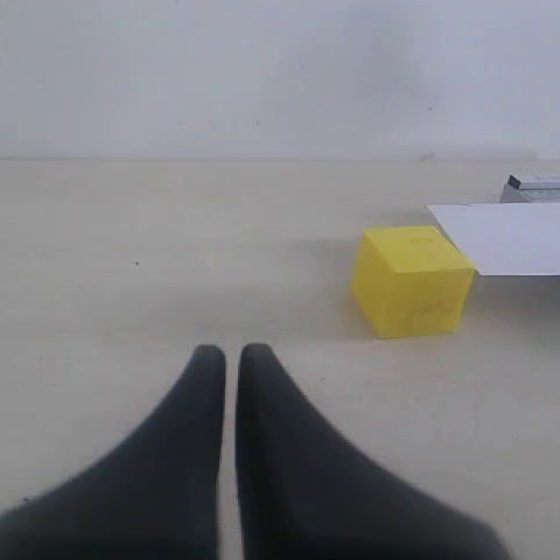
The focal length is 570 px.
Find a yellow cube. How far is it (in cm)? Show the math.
Pixel: (413, 281)
Endpoints: (350, 284), (472, 278)
Size in the image = √((472 - 350)² + (284 - 278)²) = 122 px
True size ≈ 8.9 cm
Depth = focal length × true size / size in the image = 570 × 8.9 / 122 = 41.6 cm
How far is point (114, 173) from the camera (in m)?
0.627
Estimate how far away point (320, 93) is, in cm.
64.6
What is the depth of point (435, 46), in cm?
63.8
